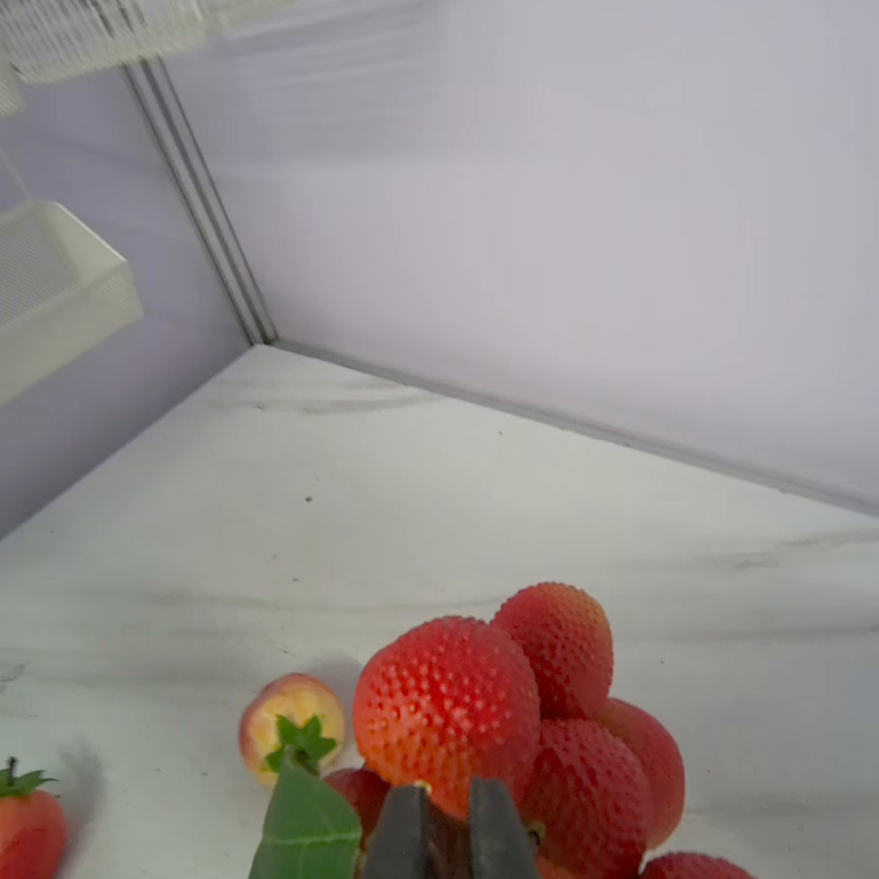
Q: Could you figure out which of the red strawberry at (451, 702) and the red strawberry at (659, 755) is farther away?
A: The red strawberry at (659, 755).
